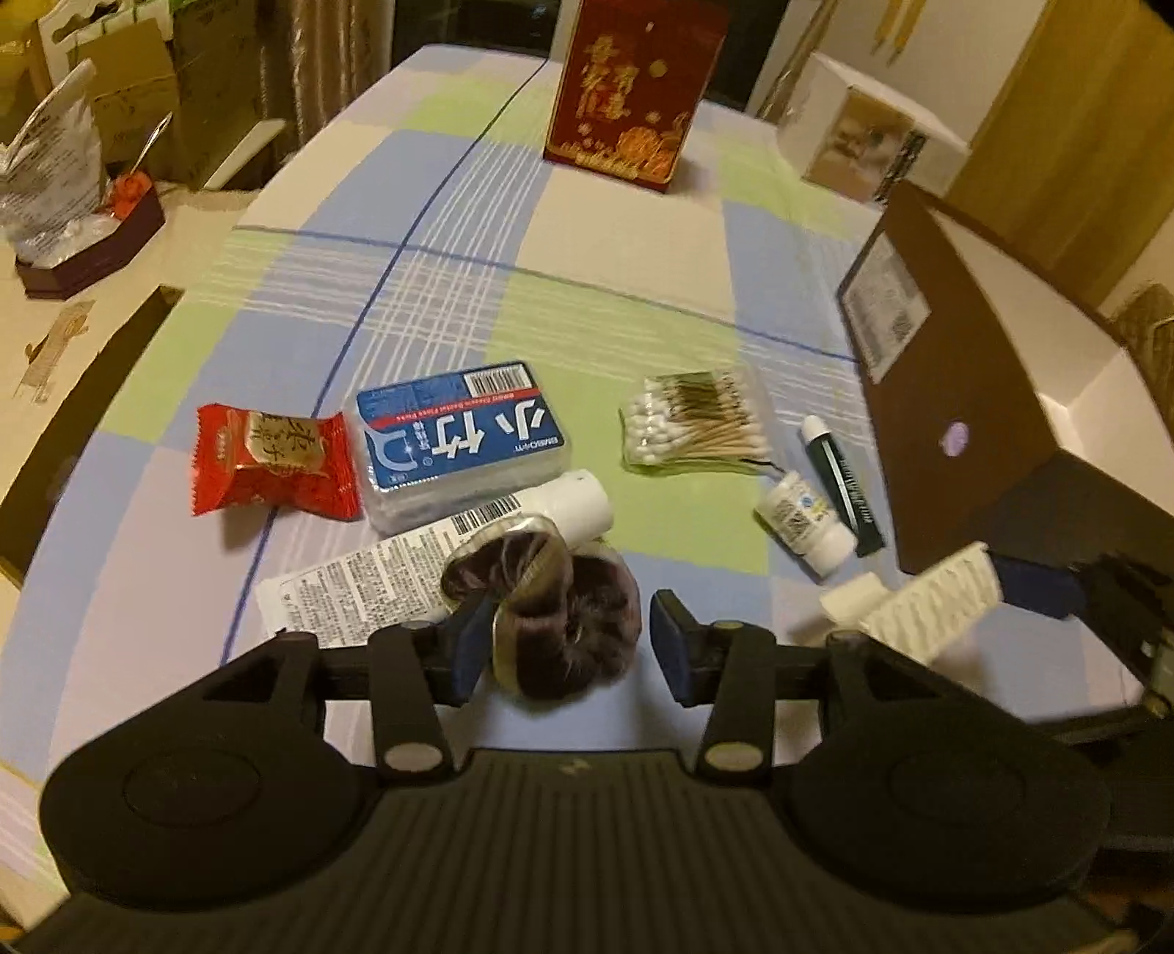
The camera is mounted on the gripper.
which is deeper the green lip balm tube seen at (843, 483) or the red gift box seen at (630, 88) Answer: The more distant is the red gift box.
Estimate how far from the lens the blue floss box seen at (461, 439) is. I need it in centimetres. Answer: Depth: 20.8 cm.
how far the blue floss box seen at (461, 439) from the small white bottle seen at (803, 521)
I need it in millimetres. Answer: The distance is about 153 mm.
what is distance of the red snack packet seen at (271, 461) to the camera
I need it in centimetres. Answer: The camera is 18.2 cm from the red snack packet seen at (271, 461).
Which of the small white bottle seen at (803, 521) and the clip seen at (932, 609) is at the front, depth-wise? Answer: The clip sits closer.
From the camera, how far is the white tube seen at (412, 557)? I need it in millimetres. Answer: 190 mm.
